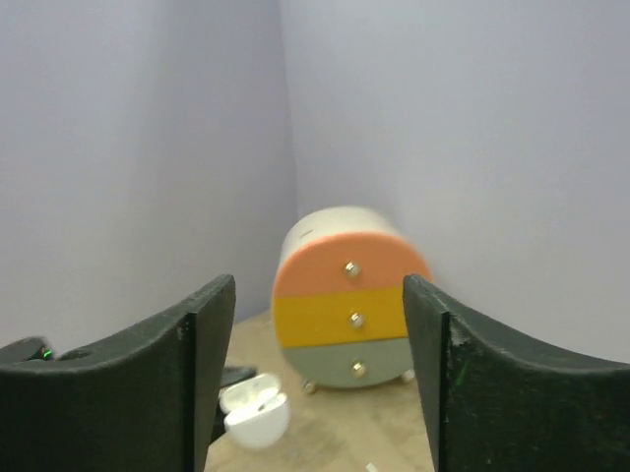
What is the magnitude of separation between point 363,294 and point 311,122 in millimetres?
425

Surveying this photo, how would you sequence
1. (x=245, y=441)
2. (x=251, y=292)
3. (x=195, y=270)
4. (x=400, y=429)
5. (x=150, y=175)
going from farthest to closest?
(x=251, y=292) > (x=195, y=270) > (x=150, y=175) > (x=400, y=429) > (x=245, y=441)

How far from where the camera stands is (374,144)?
677mm

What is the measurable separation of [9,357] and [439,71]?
0.58 metres

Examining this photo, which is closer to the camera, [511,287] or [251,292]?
[511,287]

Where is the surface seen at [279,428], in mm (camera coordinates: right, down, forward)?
(-33, 145, 299)

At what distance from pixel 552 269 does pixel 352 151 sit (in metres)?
0.39

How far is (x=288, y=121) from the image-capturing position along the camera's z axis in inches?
33.29

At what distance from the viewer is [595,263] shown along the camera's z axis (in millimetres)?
449

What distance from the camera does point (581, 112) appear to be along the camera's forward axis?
0.42 metres

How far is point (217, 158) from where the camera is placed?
0.76 m

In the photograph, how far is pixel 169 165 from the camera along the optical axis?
707 mm

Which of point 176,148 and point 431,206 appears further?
point 176,148

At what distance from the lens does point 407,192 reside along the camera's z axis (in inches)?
25.47

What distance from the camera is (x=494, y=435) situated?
7.2 cm

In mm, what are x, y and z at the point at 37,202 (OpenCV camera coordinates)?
(-441, -61, 593)

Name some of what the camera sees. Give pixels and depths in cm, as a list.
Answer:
- case (258, 414): 29.3 cm
- cabinet (349, 300): 52.6 cm

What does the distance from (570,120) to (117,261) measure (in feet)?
2.33
